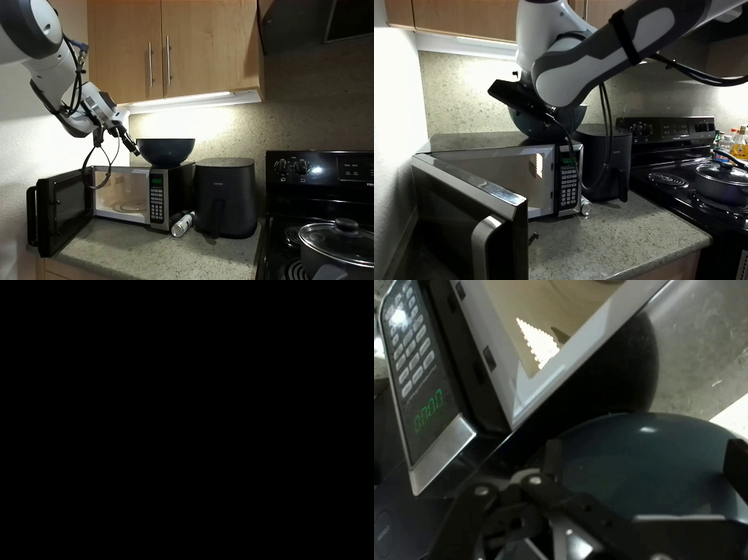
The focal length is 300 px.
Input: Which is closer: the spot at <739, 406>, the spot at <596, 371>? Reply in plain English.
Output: Pretty sure it's the spot at <596, 371>.
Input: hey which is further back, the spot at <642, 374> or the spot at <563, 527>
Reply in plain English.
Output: The spot at <642, 374>, I'd say.
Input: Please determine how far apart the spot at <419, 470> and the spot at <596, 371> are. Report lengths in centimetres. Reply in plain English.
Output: Best guess: 15.6 cm.
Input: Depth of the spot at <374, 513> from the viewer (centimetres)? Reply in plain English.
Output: Estimated at 43.3 cm.
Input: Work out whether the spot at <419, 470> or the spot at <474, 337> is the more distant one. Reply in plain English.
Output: It would be the spot at <474, 337>.
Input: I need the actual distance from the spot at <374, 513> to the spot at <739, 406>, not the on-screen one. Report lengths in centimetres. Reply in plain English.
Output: approx 52.3 cm
